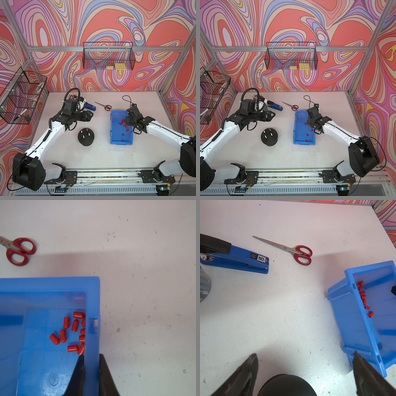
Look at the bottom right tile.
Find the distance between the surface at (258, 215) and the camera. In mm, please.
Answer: Roughly 367mm
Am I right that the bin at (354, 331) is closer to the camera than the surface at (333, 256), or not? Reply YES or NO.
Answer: YES
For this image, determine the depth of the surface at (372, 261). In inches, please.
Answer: Roughly 18.7in
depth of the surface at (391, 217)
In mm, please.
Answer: Roughly 601mm
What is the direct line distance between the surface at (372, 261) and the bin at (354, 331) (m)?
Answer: Roughly 0.346m
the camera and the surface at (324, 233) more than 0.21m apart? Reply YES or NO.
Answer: YES
